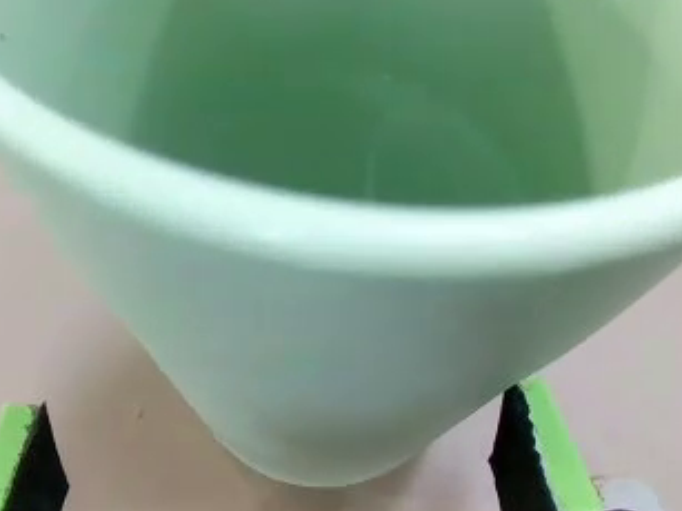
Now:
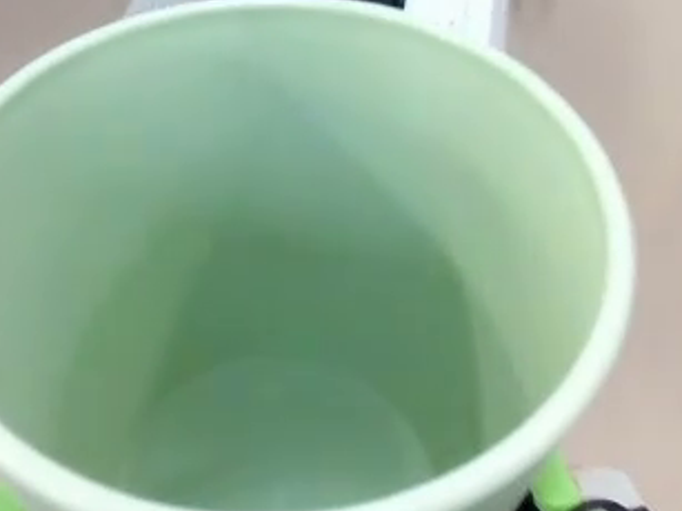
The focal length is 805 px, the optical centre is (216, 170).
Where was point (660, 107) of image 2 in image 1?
out of view
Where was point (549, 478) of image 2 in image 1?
on the gripper
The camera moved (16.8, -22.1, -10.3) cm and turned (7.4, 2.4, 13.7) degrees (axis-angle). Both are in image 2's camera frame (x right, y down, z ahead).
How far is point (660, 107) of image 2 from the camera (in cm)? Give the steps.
Same point in image 1: out of view, so can't triangulate
Estimated depth ≈ 44.5 cm
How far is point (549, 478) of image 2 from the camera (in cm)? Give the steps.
Same point in image 1: it moves with the camera, so can't triangulate
Estimated depth ≈ 10.5 cm
